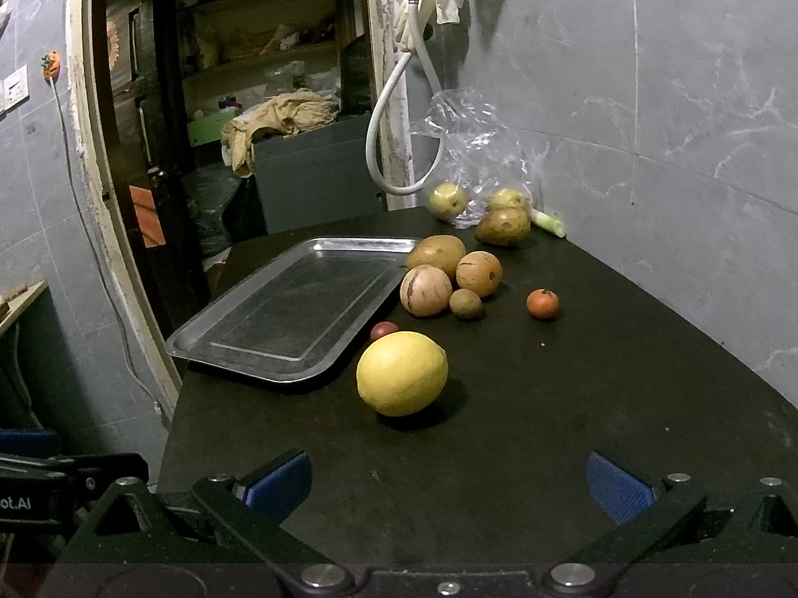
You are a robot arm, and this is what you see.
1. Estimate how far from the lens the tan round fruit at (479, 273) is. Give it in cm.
The depth is 40.8cm.
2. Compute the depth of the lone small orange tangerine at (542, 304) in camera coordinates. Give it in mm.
About 379mm.
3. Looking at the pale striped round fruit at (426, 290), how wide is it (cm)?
Roughly 4.9cm.
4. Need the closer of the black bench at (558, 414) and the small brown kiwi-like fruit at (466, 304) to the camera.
The black bench, it seems.
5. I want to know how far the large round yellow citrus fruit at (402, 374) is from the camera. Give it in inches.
Approximately 10.3in.
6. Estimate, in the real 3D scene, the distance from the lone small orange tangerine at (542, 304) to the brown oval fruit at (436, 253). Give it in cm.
About 12.4cm, straight-line.
